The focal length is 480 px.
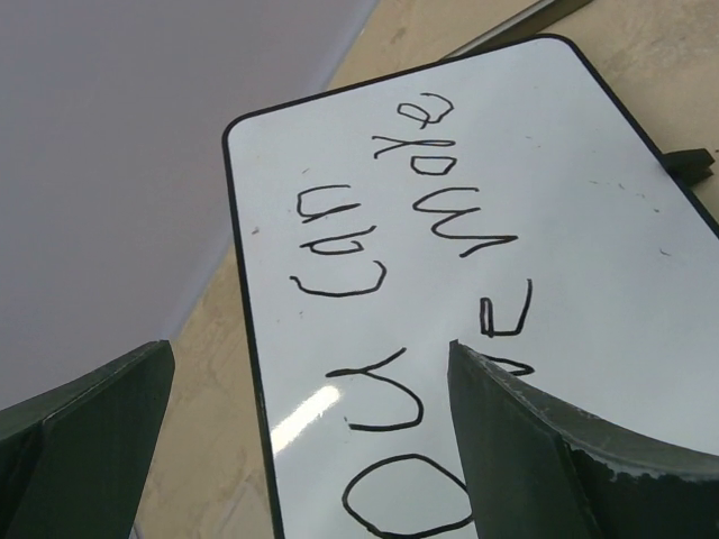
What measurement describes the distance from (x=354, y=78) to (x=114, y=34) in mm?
280

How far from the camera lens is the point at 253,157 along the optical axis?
379 millimetres

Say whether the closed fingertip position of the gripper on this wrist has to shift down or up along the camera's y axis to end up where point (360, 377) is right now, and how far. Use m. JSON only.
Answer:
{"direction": "down", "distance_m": 0.038}

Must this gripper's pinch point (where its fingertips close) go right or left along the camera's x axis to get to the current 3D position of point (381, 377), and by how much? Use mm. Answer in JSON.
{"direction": "right", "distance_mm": 29}

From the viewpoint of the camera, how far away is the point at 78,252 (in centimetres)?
58.1

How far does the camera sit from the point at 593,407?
261 mm

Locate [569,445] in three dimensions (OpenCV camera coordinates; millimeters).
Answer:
(32, 27, 75)

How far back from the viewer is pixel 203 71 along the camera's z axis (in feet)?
1.87

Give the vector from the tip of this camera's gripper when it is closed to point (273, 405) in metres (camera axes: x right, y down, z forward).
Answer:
(-0.034, 0.054, 0.131)

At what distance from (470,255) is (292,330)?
12.3 cm

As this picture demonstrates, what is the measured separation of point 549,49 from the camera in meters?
0.40

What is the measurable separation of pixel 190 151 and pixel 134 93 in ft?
0.31

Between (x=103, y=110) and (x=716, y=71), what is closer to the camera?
(x=716, y=71)

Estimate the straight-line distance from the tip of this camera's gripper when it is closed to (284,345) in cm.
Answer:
15.4

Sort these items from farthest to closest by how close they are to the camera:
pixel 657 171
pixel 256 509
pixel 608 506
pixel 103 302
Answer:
pixel 103 302 → pixel 256 509 → pixel 657 171 → pixel 608 506

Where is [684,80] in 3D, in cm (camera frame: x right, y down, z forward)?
(24.2, -14.1, 37.2)

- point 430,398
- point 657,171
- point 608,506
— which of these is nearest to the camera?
point 608,506

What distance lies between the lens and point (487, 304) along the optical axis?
11.70 inches

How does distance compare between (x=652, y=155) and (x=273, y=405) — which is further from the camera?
(x=652, y=155)

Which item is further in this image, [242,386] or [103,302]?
[103,302]

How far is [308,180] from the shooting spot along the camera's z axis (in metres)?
0.36

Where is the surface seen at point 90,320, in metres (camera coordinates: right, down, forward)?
(-0.367, 0.070, 0.633)

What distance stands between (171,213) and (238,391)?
252 mm

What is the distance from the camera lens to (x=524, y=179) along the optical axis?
1.117 ft

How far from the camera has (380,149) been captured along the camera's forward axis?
36.8 centimetres

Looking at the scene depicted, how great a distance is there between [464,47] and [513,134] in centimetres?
16.9

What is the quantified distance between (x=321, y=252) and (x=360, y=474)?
14.3 centimetres
